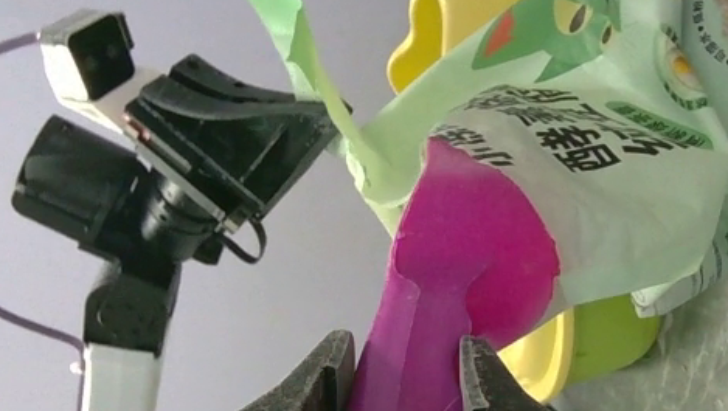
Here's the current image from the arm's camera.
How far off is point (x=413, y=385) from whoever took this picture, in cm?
It's roughly 12.0 cm from the lens.
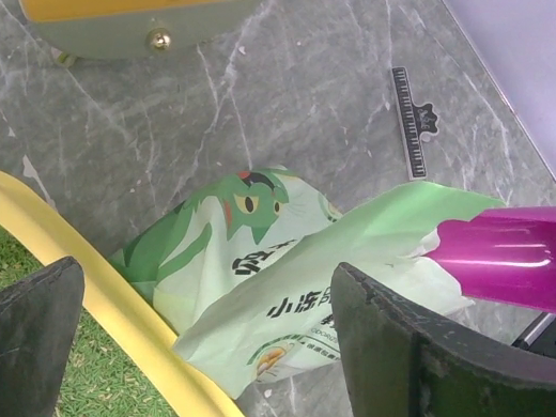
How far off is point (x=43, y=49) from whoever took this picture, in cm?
It's roughly 41.7 cm from the lens.
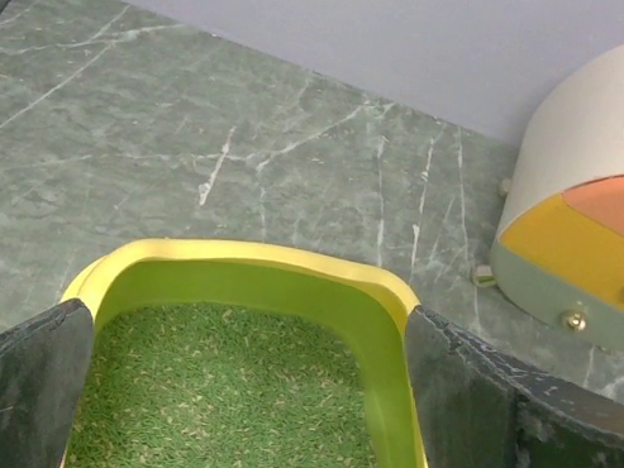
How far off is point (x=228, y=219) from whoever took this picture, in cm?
It's roughly 54.2 cm from the lens.
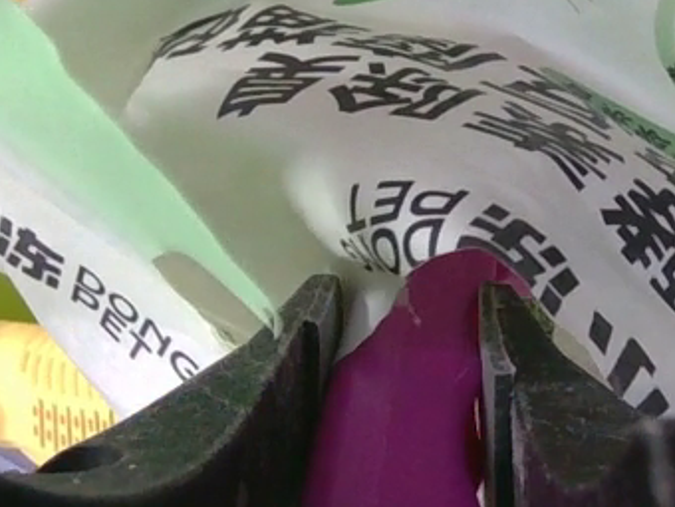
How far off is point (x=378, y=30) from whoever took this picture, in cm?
It's roughly 19.1 cm from the lens.
